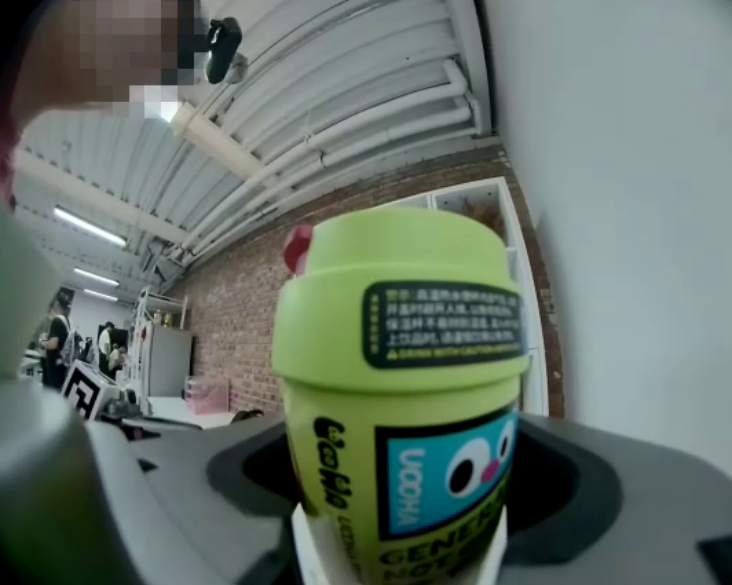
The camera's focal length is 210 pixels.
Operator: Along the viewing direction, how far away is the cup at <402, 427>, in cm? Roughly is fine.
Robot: About 5cm
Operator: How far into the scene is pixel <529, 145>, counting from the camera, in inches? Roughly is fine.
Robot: About 27in
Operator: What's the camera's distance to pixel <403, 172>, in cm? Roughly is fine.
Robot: About 138cm
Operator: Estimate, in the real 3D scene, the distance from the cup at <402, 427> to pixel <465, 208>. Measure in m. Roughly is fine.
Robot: About 0.90m
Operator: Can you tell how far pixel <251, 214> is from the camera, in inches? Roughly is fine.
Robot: About 77in
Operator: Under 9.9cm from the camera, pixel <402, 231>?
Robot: Yes
